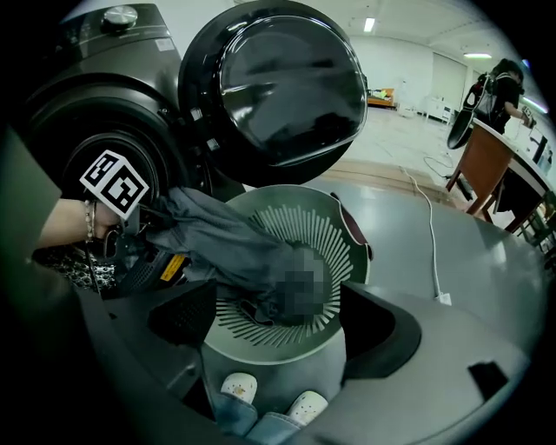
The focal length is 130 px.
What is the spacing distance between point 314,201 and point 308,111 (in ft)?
0.621

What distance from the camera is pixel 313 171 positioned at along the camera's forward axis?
384 mm

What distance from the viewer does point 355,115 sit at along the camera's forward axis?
23.9 cm

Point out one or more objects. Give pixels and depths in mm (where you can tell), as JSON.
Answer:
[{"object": "basket", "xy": [302, 228], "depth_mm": 388}, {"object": "patterned cloth", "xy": [77, 265]}]

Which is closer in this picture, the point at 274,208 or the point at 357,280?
the point at 357,280

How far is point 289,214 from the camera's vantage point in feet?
1.186

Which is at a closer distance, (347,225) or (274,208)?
(347,225)

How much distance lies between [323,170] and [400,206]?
45.5 centimetres

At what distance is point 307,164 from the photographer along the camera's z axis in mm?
360

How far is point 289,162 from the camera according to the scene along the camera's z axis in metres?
0.268

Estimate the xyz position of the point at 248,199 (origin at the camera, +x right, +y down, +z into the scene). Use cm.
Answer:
(-7.7, -5.2, 32.3)

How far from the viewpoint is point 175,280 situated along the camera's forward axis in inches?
10.23

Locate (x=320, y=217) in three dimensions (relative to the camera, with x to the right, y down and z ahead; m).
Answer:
(0.100, -0.006, 0.307)

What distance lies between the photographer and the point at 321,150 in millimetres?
273

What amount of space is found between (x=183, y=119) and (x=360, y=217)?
65.4cm

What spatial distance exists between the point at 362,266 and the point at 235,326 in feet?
0.911

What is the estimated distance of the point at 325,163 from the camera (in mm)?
382

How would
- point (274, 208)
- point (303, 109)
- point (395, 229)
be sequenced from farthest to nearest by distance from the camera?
point (395, 229) → point (274, 208) → point (303, 109)
